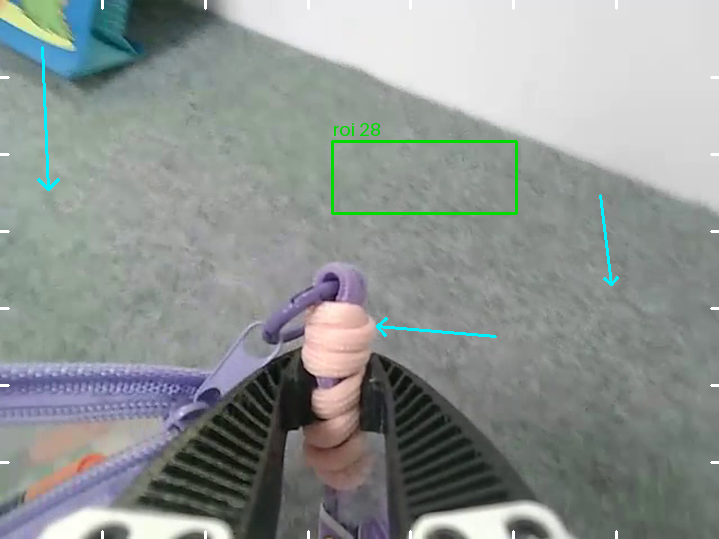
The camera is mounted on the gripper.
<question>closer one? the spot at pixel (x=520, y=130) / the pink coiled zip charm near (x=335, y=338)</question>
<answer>The pink coiled zip charm near (x=335, y=338)</answer>
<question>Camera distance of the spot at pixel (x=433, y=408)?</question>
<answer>10 cm</answer>
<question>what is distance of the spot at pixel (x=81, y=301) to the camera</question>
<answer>34 cm</answer>
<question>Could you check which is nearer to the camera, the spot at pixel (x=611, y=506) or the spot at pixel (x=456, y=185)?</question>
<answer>The spot at pixel (x=611, y=506)</answer>
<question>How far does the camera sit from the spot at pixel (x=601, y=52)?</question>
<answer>36 cm</answer>
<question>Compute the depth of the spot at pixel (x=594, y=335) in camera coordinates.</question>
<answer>34 cm</answer>
